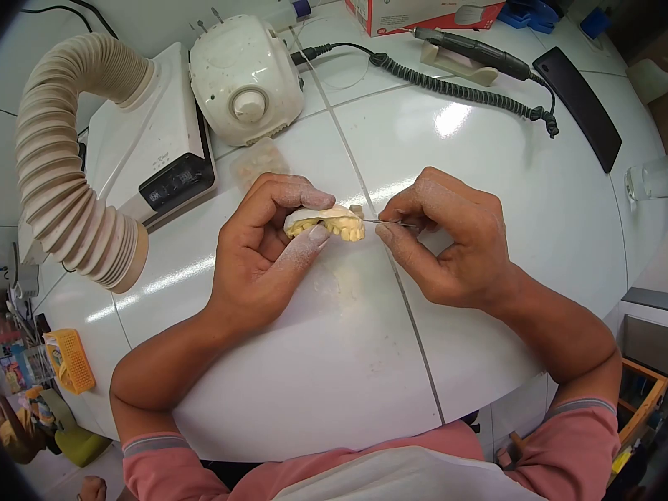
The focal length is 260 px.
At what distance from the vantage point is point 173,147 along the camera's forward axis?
19.3cm

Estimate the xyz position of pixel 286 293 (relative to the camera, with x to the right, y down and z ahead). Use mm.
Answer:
(-35, 32, 188)

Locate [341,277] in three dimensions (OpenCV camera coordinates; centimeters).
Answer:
(0.7, 2.6, 25.0)

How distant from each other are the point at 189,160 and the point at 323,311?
0.19 metres

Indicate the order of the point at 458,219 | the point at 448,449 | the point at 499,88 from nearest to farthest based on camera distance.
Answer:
the point at 458,219
the point at 448,449
the point at 499,88

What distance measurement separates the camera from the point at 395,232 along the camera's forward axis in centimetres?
18.8

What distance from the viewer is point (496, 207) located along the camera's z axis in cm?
15.9

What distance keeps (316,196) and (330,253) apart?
0.262ft

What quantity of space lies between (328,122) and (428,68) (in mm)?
145

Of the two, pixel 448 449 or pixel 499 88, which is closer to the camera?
pixel 448 449

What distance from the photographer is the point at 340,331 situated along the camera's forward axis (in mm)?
252

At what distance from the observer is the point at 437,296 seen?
7.00 inches

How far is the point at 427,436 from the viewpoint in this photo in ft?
0.78

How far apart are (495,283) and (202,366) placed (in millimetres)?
303

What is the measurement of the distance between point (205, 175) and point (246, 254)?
0.332 ft

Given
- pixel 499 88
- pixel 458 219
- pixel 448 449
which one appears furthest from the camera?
pixel 499 88

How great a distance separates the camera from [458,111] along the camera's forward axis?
0.754 ft

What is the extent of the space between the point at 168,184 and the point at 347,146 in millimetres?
183

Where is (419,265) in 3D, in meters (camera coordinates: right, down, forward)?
(0.062, 0.011, 0.179)

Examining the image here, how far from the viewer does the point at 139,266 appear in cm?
14.9

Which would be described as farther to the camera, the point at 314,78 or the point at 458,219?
the point at 314,78

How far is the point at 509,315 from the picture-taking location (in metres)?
0.18
